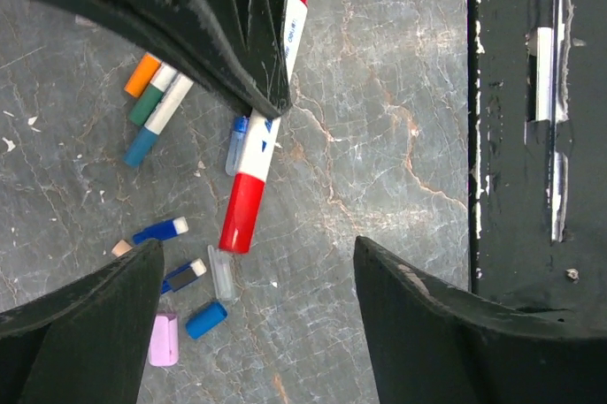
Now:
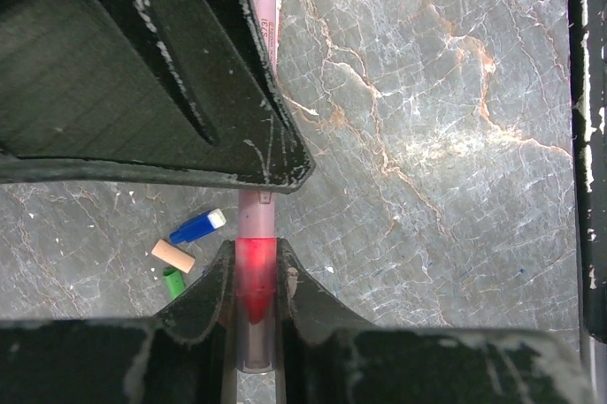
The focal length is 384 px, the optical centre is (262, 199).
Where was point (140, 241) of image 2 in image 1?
[100, 240]
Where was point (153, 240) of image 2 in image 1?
[114, 239]
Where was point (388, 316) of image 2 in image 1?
[319, 333]
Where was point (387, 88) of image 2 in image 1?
[338, 135]
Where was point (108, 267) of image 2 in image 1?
[61, 262]
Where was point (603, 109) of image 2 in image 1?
[488, 176]
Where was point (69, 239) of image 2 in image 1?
[26, 229]
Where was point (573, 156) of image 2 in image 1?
[468, 209]
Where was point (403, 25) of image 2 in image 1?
[355, 89]
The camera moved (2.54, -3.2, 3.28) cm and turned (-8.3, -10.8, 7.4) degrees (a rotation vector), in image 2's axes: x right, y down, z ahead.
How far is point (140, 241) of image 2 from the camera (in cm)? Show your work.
In image 1: (100, 240)
Lens distortion: small
With the camera's turn undone = (100, 240) rotated by (8.3, 10.8, -7.4) degrees = (183, 198)
Disparity in x = 183 − 140 = 43 px
Pixels from centre = 183 − 262 = -79 px
Depth = (focal length × move right − pixels from centre × move ahead) ÷ disparity = (384 × 2.54 − (-79) × 3.28) ÷ 43 = (975.36 − (-259.12)) ÷ 43 = 1234.48 ÷ 43 = 28.7 cm
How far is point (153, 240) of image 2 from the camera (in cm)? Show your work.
In image 1: (114, 239)
Lens distortion: small
With the camera's turn undone = (114, 239) rotated by (8.3, 10.8, -7.4) degrees = (195, 196)
Disparity in y = 196 − 240 = -44 px
Pixels from centre = 196 − 199 = -3 px
Depth = (focal length × move down − pixels from centre × move ahead) ÷ disparity = (384 × (-3.2) − (-3) × 3.28) ÷ (-44) = (-1228.8 − (-9.84)) ÷ (-44) = -1218.96 ÷ (-44) = 27.7 cm
